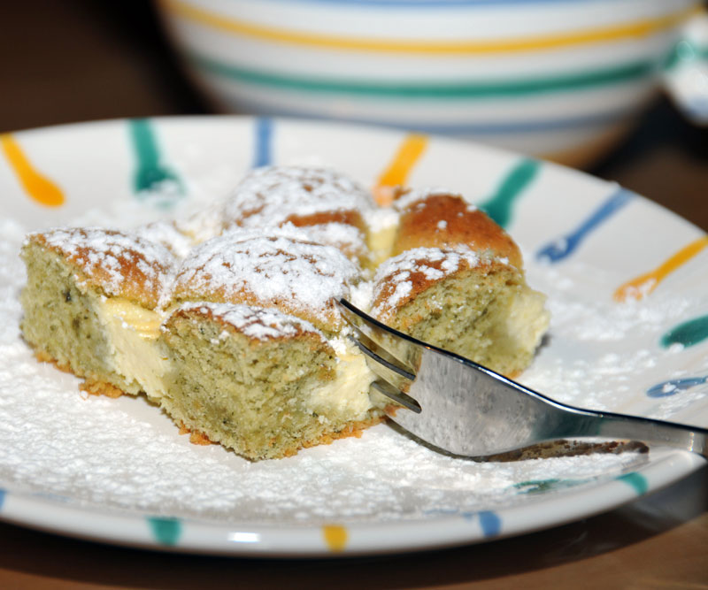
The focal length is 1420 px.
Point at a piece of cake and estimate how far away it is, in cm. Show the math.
Location: (276, 304)
Opposite edges: (21, 325), (538, 294)
Size in pixels = √((538 − 21)² + (325 − 294)²) = 518 px
Actual size ≈ 12.3 cm
Depth = focal length × actual size ÷ size in pixels = 1420 × 12.3 ÷ 518 = 33.7 cm
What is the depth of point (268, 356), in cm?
31.2
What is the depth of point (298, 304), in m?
0.326
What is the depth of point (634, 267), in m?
0.388
